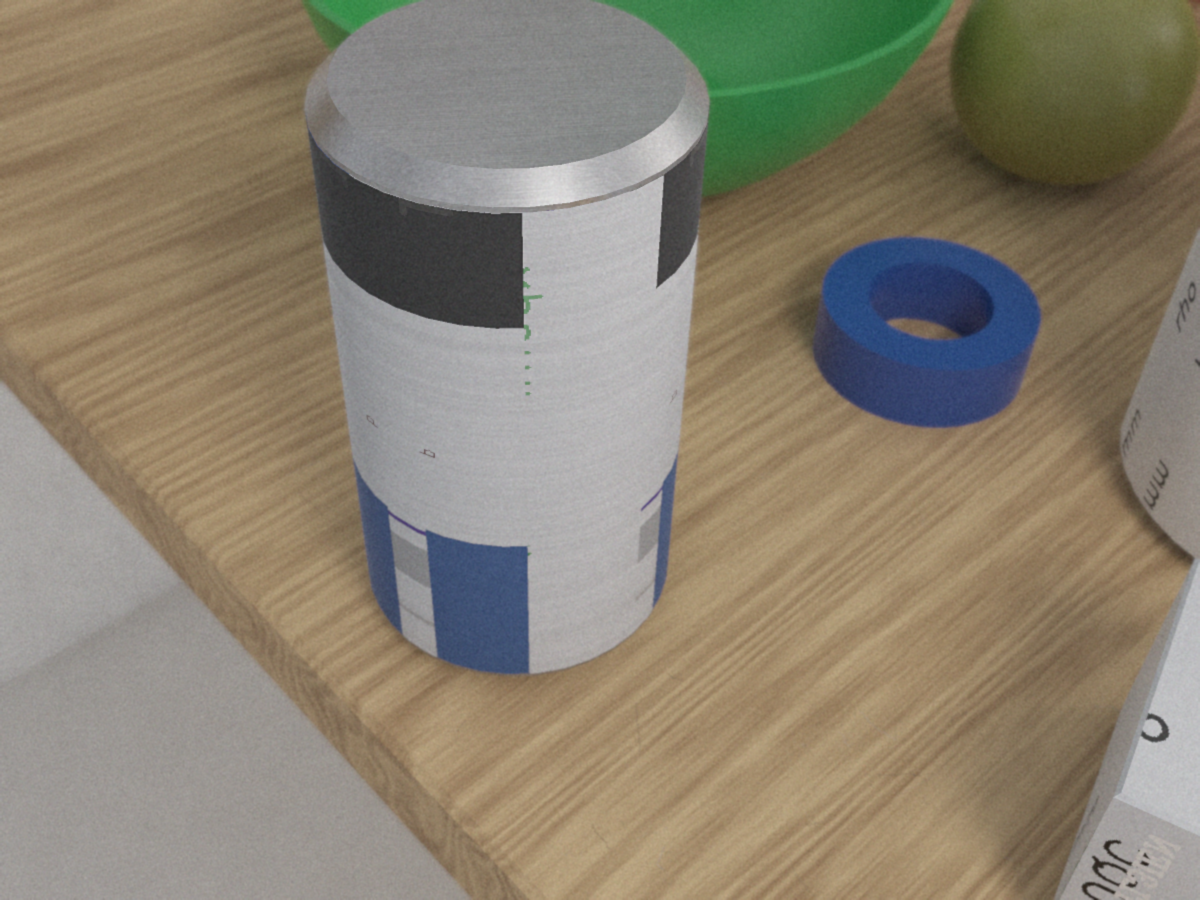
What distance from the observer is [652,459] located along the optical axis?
0.256m

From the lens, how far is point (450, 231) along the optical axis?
0.675 feet

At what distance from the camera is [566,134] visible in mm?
209

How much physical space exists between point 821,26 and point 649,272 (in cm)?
26.0

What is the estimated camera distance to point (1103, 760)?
0.897 feet

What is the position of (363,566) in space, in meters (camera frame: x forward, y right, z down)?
(0.307, -0.053, 0.026)

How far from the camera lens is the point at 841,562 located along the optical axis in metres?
0.311

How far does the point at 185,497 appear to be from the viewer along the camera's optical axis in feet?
1.051

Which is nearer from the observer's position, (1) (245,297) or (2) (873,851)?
(2) (873,851)

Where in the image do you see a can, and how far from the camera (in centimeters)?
[511,315], 21.6 centimeters

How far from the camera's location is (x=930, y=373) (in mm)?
332

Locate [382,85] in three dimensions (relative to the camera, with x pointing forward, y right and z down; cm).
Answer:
(21.8, -3.5, -5.8)

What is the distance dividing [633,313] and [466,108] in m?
0.042

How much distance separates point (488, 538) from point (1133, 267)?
9.28 inches

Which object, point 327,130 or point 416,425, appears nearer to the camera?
point 327,130

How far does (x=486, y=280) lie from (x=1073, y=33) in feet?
0.790

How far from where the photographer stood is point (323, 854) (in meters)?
1.209
